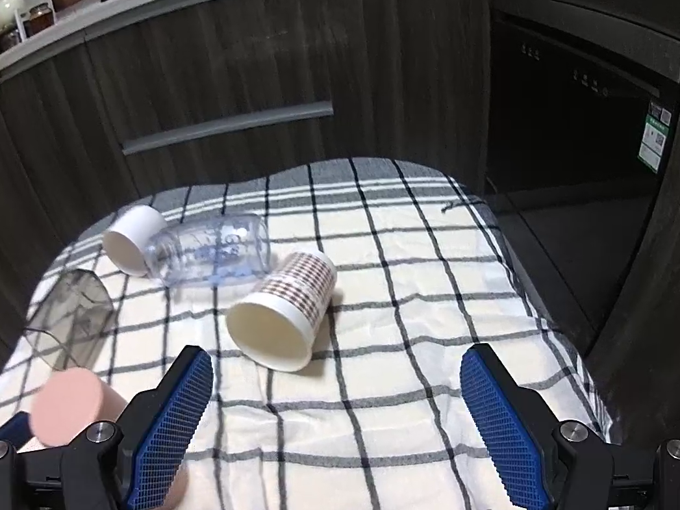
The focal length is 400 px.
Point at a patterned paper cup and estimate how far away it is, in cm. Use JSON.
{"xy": [281, 312], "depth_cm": 27.6}
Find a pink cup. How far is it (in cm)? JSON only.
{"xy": [67, 412], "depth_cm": 17.3}
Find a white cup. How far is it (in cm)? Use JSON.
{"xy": [132, 237], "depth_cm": 39.8}
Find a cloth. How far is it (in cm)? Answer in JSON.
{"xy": [395, 448], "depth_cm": 24.7}
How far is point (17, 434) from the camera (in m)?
0.167
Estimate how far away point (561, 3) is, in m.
0.492
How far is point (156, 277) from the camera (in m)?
0.397
